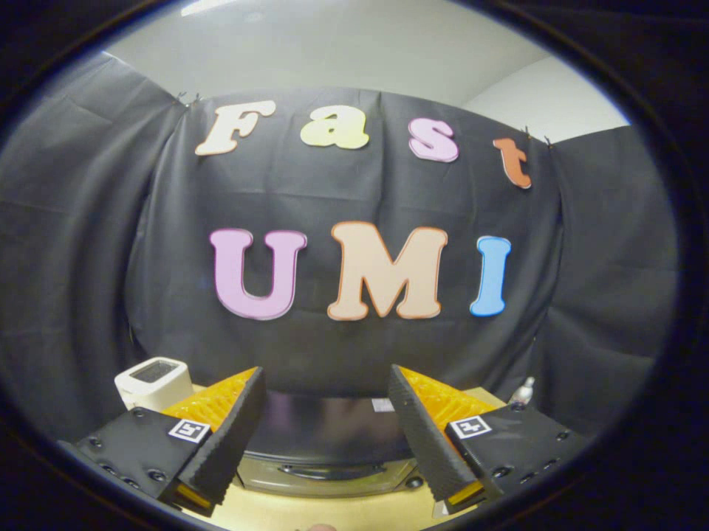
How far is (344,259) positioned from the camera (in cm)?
67.9

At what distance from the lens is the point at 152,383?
1.021ft

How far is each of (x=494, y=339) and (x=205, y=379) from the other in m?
1.042

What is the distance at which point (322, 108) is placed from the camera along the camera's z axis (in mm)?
691

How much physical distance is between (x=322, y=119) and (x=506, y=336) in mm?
1115

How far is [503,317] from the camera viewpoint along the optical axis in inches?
29.69

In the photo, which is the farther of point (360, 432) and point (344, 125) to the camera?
point (344, 125)

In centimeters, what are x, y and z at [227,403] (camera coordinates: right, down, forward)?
(-5.9, 7.5, 8.5)

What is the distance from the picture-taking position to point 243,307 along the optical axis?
2.117 feet

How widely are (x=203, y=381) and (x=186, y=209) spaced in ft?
2.220

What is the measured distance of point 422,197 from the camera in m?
0.717

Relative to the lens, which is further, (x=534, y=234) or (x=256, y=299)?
(x=534, y=234)

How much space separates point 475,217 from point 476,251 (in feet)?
0.435

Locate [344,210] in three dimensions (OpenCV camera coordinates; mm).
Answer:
(-27, -183, 685)

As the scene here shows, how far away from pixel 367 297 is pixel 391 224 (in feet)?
0.837

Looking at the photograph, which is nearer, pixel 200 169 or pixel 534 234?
pixel 200 169

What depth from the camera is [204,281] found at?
63.3cm

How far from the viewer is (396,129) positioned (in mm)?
715

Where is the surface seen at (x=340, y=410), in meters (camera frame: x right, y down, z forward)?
(-0.027, 0.455, 0.551)

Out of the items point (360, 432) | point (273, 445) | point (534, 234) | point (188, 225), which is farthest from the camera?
point (534, 234)

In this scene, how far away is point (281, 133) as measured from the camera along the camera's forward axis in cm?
67.2

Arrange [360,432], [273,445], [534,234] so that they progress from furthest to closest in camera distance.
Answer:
[534,234] → [360,432] → [273,445]

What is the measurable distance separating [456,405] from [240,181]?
0.788m
